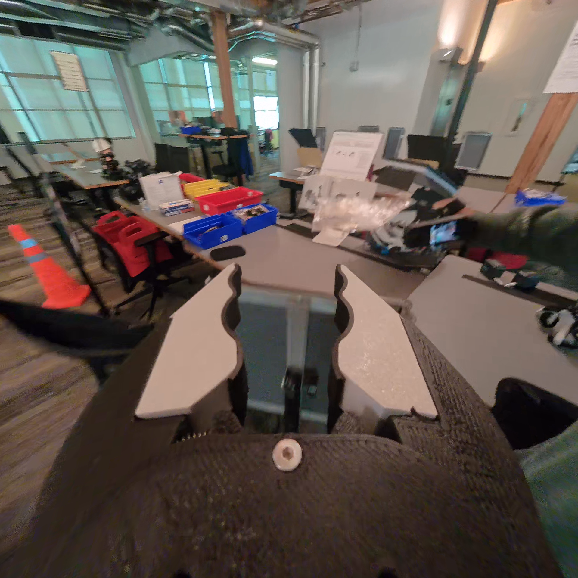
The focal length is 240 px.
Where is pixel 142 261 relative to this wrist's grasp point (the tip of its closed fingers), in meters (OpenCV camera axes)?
(-0.987, -0.171, 1.482)

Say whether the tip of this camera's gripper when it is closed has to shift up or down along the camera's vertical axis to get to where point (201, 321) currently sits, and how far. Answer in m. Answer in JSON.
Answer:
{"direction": "down", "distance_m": 0.026}

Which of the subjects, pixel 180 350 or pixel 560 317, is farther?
pixel 560 317

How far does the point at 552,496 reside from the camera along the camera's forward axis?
0.220 meters

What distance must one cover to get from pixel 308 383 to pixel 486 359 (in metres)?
0.610

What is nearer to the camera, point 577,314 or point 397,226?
point 397,226

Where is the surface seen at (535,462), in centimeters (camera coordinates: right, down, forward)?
(28.8, 20.3, 28.4)

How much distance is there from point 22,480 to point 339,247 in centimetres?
189.6

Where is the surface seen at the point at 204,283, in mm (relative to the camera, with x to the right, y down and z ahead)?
(-798, -56, 2301)

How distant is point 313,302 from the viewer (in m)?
0.300

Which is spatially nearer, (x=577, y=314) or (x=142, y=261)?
(x=577, y=314)

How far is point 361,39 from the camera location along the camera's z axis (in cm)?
439.1

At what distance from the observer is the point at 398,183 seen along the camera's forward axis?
0.932 meters

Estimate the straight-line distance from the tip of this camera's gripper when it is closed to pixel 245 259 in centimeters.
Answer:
115.7

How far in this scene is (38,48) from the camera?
4956 millimetres

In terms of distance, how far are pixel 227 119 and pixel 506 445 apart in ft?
19.807

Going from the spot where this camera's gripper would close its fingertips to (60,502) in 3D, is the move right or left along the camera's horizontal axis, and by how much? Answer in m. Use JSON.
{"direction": "left", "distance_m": 0.044}

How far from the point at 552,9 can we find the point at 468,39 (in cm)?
151.3

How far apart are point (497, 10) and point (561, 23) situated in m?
1.139

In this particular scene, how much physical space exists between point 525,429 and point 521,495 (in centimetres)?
71.2

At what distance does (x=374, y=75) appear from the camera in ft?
14.695

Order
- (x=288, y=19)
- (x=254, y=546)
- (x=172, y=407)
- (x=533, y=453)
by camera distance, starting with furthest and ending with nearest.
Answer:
(x=288, y=19) → (x=533, y=453) → (x=172, y=407) → (x=254, y=546)

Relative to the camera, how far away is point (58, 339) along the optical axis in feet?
1.758

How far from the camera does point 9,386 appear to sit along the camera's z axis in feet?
4.904

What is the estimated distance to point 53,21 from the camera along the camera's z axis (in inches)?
174.78

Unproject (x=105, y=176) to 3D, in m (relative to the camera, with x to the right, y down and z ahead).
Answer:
(-2.338, -1.432, 3.089)

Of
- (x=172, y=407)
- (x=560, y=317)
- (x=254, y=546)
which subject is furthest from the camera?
(x=560, y=317)
